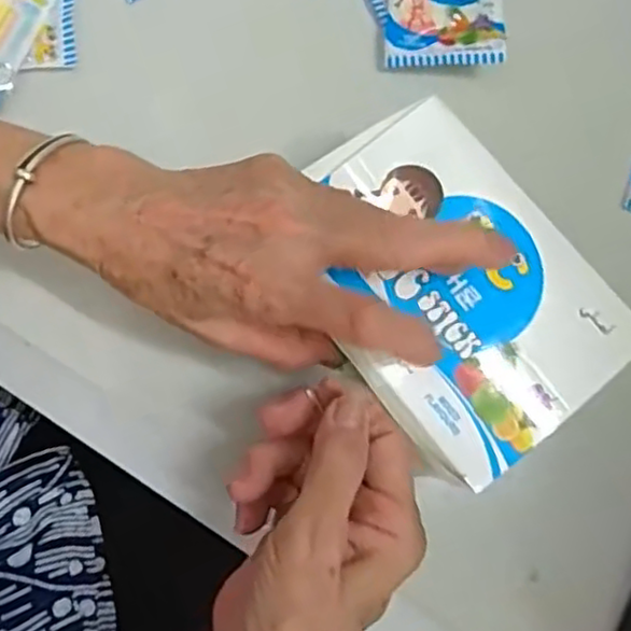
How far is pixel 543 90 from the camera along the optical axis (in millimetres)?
403

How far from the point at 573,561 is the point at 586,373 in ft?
0.380

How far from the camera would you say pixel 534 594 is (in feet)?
1.210

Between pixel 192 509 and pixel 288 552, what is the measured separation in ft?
0.335

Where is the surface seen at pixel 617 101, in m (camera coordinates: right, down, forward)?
(0.170, -0.125, 0.408)

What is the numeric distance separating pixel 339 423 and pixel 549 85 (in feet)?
0.810

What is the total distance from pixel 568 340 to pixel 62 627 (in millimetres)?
301

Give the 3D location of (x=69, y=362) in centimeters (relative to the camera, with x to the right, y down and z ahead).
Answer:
(-12.9, 2.3, 35.0)

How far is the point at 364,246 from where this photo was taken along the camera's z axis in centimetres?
26.1

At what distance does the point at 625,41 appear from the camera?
414 millimetres

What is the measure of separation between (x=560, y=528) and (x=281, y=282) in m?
0.216

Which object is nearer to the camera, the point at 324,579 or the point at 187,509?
the point at 324,579

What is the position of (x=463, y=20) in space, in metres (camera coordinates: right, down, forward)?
(0.082, -0.168, 0.388)

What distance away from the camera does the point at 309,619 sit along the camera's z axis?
0.834 feet

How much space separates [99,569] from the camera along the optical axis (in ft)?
1.354

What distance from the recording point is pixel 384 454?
29.0cm

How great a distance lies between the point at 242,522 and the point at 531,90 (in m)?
0.285

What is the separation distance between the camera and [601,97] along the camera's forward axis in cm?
40.8

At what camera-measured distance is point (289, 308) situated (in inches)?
9.96
